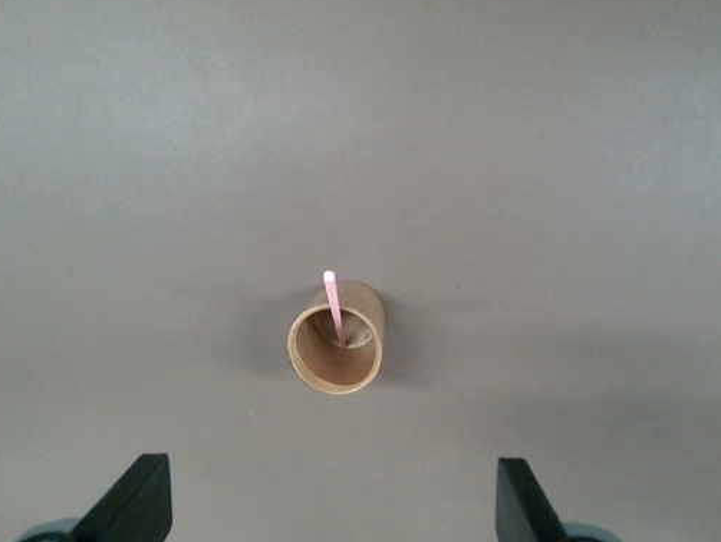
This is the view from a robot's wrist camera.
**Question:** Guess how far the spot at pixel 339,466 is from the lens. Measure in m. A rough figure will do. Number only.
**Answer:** 0.64

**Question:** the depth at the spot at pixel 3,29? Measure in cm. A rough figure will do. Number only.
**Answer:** 58

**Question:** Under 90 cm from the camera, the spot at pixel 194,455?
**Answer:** yes

